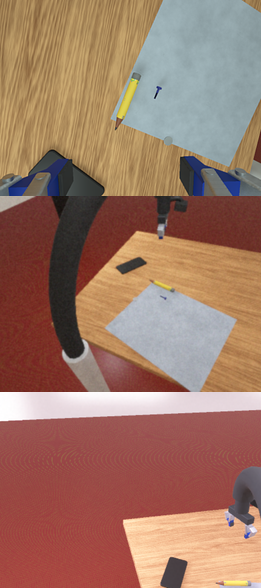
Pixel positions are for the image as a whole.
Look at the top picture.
Input: Tell me the gap between the fingertips and the marker located at (127, 98).
Output: 226 millimetres
Input: Tell me the gap between the fingertips and the bolt located at (157, 91).
Output: 256 millimetres
Input: Tell me the gap between the fingertips and the coin located at (168, 141).
Output: 285 millimetres
Input: Tell me the gap between the fingertips and the phone located at (80, 177).
Output: 287 millimetres
